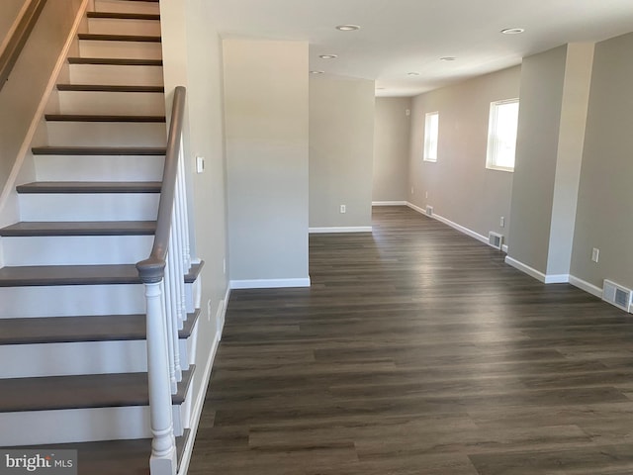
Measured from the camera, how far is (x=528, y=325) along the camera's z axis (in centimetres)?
369

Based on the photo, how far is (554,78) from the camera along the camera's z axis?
14.8 ft

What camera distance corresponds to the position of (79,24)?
3625 mm

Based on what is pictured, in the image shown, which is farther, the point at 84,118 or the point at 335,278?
the point at 335,278

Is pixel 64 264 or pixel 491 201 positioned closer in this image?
pixel 64 264

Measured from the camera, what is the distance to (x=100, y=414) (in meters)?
1.93

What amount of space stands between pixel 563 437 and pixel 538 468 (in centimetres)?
31

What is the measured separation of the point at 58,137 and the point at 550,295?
173 inches

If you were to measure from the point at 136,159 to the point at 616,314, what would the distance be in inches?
159

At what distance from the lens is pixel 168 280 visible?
1854 mm

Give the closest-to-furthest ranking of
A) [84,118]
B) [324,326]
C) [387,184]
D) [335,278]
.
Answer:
[84,118] < [324,326] < [335,278] < [387,184]

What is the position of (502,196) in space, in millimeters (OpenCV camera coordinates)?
(2533, -558, 6129)

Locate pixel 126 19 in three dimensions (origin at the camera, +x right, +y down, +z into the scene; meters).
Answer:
(-1.64, -1.87, 3.88)

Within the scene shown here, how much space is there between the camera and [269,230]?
4.56 meters

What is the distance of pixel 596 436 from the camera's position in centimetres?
228

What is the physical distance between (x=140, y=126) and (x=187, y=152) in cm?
97

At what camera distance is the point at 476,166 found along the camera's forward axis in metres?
6.86

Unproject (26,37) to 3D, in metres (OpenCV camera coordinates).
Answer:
(-1.65, -1.14, 2.57)

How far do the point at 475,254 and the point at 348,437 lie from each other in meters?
4.30

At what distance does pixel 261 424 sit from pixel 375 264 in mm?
3387

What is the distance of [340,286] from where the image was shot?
4727 millimetres

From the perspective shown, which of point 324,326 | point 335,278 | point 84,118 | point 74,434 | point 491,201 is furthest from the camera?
point 491,201
